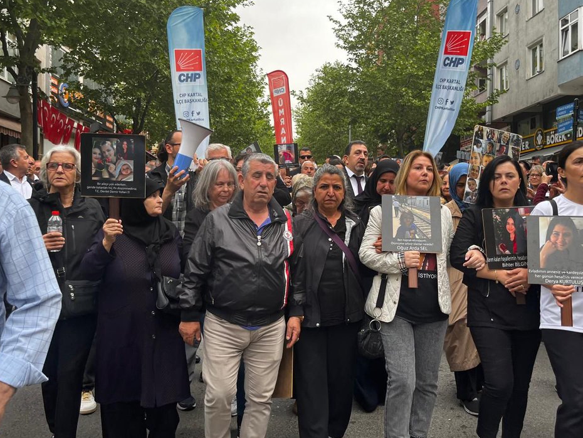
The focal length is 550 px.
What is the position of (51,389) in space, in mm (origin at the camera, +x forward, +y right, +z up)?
(4116, -1733, -1230)

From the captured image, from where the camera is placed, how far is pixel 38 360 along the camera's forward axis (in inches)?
75.2

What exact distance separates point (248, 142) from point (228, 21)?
1833 centimetres

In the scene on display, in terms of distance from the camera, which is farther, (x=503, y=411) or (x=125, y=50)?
(x=125, y=50)

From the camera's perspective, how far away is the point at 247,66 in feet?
84.5

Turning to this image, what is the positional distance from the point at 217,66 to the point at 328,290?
17.4m

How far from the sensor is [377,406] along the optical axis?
505 centimetres

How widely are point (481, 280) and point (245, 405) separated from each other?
1.84 metres

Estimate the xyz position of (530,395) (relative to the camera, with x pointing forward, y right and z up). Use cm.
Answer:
(518, 224, -165)

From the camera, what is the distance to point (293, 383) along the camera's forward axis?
4.05 m

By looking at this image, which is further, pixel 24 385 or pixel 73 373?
pixel 73 373

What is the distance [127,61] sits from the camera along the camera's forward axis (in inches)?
626

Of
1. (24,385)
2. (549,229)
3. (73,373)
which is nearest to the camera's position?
(24,385)

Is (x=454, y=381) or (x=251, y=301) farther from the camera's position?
(x=454, y=381)

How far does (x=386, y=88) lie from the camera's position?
24127 mm

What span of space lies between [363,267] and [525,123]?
2752cm

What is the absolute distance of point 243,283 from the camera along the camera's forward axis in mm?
3543

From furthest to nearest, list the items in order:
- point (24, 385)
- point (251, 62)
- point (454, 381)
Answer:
1. point (251, 62)
2. point (454, 381)
3. point (24, 385)

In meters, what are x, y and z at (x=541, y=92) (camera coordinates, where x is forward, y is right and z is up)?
(24.90, 11.55, 5.84)

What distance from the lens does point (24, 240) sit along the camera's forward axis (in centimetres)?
189

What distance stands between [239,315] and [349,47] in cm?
2431

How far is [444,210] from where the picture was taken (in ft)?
12.9

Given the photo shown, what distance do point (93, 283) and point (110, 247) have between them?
33 centimetres
